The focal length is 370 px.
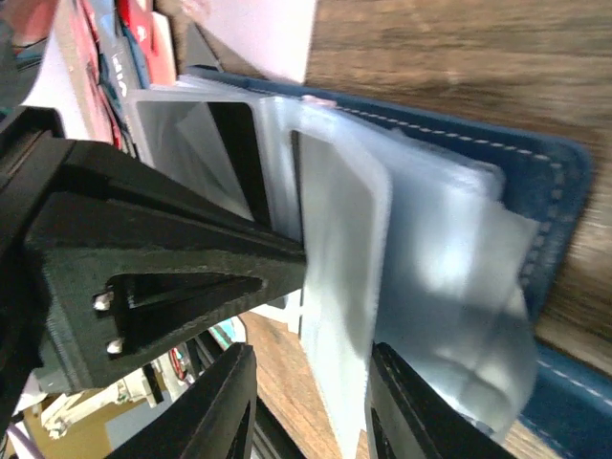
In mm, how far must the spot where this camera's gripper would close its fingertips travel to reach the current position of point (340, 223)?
37

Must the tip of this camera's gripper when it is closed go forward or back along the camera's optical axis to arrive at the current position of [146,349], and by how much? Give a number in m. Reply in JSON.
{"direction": "forward", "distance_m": 0.025}

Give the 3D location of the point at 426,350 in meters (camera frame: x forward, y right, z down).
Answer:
(0.088, 0.029, 0.029)

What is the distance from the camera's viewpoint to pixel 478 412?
0.08 meters

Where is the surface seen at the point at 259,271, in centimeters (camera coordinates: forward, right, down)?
(12.1, -1.4, 1.4)

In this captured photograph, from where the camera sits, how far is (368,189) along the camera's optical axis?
0.267 ft

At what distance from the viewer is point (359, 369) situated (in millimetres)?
103

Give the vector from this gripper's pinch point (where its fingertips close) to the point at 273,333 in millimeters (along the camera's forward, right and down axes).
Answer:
(102, -17, 20)

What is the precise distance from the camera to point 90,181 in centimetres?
10.7

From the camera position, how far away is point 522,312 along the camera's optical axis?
0.07m

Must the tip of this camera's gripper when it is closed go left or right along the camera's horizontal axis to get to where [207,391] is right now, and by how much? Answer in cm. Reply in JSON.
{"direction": "left", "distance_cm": 1.9}

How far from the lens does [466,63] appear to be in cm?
6.8

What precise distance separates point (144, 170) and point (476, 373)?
10.8cm

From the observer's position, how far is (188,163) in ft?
0.47

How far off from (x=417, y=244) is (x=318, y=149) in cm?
3.9

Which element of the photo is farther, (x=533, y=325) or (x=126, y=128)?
(x=126, y=128)

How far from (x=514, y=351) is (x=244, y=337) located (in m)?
0.19

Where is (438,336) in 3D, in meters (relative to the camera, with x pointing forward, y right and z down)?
(0.084, 0.030, 0.024)

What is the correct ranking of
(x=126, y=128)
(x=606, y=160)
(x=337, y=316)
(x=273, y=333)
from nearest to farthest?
(x=606, y=160) < (x=337, y=316) < (x=273, y=333) < (x=126, y=128)

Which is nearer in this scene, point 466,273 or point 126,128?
point 466,273

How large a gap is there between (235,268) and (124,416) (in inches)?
163.43

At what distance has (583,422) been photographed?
0.231 ft

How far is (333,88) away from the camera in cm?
9.9

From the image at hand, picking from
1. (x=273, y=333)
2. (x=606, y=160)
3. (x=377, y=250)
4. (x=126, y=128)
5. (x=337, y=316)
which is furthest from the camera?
(x=126, y=128)

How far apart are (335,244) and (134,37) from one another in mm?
186

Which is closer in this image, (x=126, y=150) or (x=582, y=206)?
(x=582, y=206)
